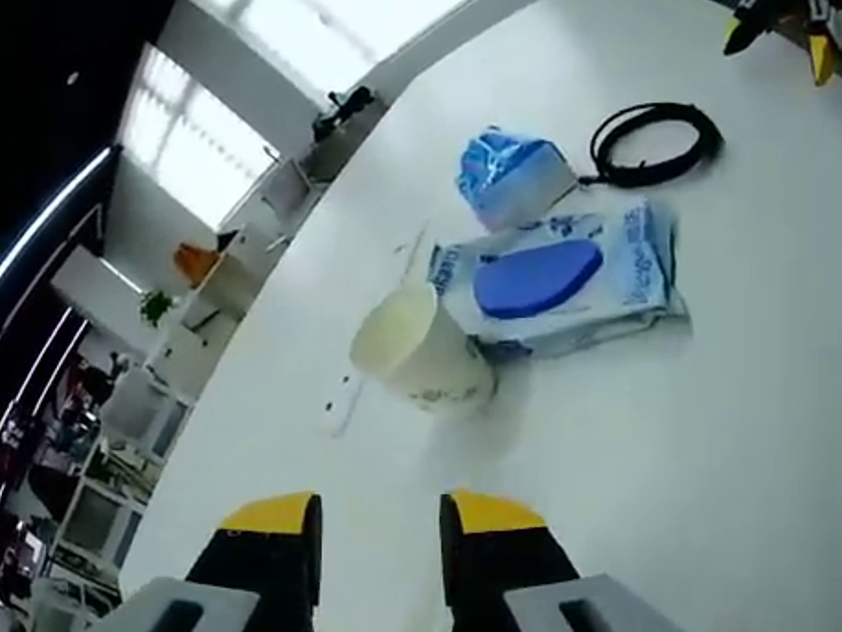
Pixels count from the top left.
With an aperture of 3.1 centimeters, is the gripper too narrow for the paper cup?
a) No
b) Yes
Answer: b)
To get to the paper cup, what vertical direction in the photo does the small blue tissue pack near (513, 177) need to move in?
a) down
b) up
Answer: a)
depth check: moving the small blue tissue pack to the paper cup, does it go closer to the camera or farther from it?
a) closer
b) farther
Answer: a)
